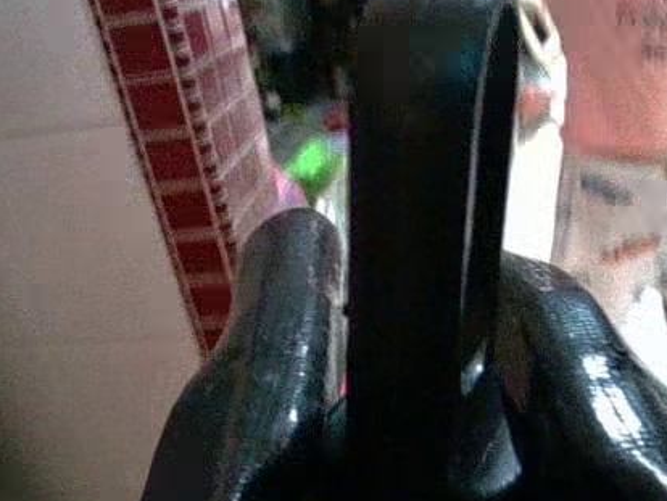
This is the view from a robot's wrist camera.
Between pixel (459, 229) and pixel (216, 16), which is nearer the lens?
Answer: pixel (459, 229)
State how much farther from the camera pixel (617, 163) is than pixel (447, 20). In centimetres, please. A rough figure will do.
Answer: 89 cm
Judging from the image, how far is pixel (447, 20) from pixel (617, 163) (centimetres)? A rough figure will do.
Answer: 99 cm
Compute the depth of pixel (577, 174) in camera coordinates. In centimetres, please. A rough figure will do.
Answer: 99 cm
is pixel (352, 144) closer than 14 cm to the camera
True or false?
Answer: true
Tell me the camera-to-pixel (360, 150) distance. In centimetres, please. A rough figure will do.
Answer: 6 cm
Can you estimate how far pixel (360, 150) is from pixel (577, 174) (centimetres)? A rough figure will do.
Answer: 101 cm
